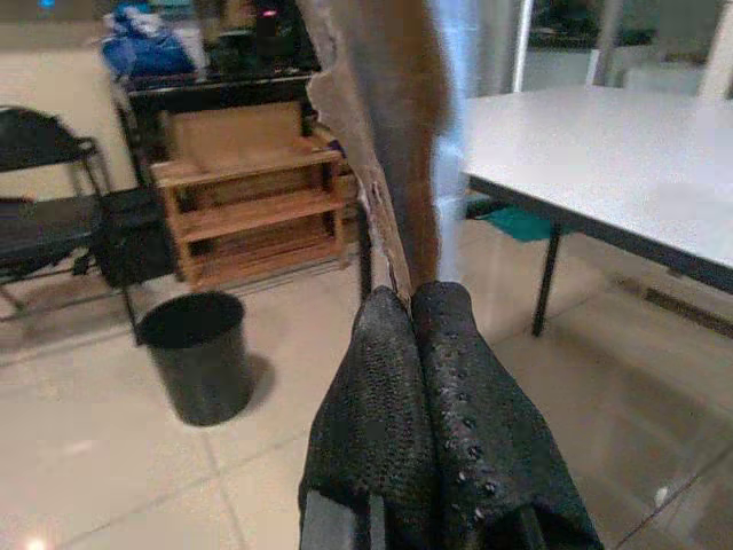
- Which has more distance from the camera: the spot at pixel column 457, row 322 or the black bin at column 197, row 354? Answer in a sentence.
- Of the black bin at column 197, row 354 and the spot at pixel column 457, row 322, the one sitting further away is the black bin at column 197, row 354.
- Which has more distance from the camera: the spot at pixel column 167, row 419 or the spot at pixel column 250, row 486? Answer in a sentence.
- Of the spot at pixel column 250, row 486 and the spot at pixel column 167, row 419, the one sitting further away is the spot at pixel column 167, row 419.
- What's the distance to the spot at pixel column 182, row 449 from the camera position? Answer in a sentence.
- In this image, the depth of the spot at pixel column 182, row 449 is roughly 98.7 cm.
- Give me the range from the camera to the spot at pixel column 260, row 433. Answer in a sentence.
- Looking through the camera, the spot at pixel column 260, row 433 is about 102.1 cm away.
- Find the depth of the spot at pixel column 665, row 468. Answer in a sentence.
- Along the camera's viewing axis, the spot at pixel column 665, row 468 is 93.1 cm out.
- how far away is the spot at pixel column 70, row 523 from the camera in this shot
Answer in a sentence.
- The spot at pixel column 70, row 523 sits 86.1 cm from the camera.
